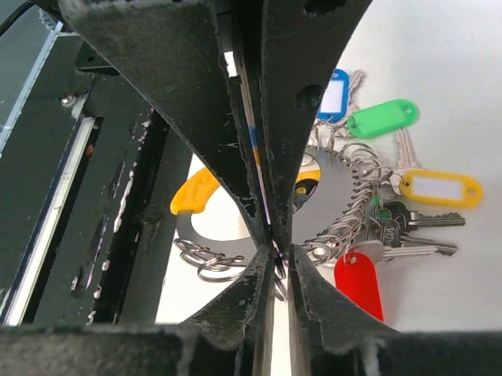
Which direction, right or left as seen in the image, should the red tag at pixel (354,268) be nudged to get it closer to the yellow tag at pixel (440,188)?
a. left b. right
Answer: b.
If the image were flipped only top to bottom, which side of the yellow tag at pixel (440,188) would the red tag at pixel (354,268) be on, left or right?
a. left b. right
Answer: a.
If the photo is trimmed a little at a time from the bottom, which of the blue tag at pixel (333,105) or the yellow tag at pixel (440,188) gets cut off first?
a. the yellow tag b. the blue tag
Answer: a.
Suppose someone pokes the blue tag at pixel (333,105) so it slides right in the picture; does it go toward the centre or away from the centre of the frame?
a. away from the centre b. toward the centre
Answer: a.
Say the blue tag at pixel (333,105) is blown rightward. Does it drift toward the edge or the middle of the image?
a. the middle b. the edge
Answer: b.
